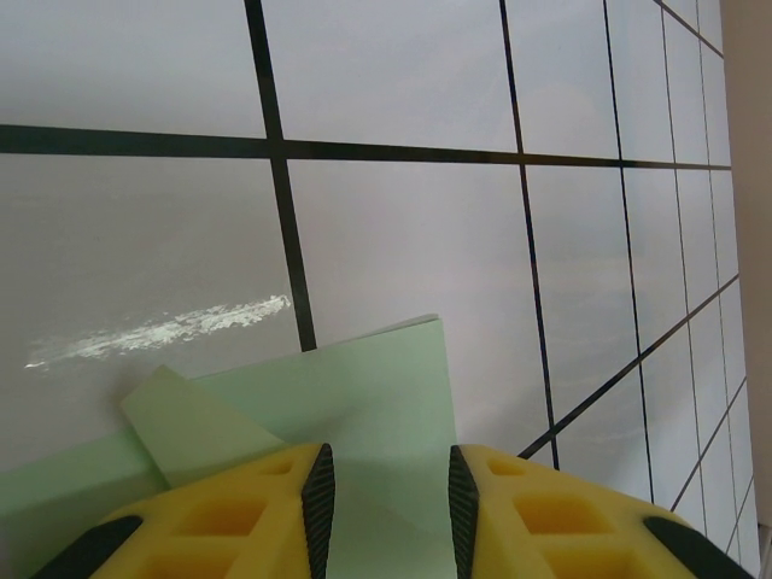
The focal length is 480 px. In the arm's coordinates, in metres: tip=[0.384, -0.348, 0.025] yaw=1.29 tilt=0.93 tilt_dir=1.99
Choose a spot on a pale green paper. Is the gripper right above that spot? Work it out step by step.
Pale green paper: at (194, 434)
Spot straight below the gripper: (337, 451)
Offset right in the image ~ -0.033 m
Offset up in the image ~ 0.009 m
Image right, in the arm's axes = (cos(yaw), sin(yaw)) = (cos(1.29), sin(1.29)) = (0.277, 0.961)
Image up, in the arm's axes = (-sin(yaw), cos(yaw)) = (-0.961, 0.277)
Move = offset right * image right + offset up * image up = -0.033 * (0.277, 0.961) + 0.009 * (-0.961, 0.277) = (-0.018, -0.029) m
Target = tip + move = (0.384, -0.348) + (-0.018, -0.029) = (0.366, -0.377) m
Length of the move = sqrt((-0.018)**2 + (-0.029)**2) = 0.034 m
Lined up (within 0.02 m)? 0.034 >= 0.02, so no
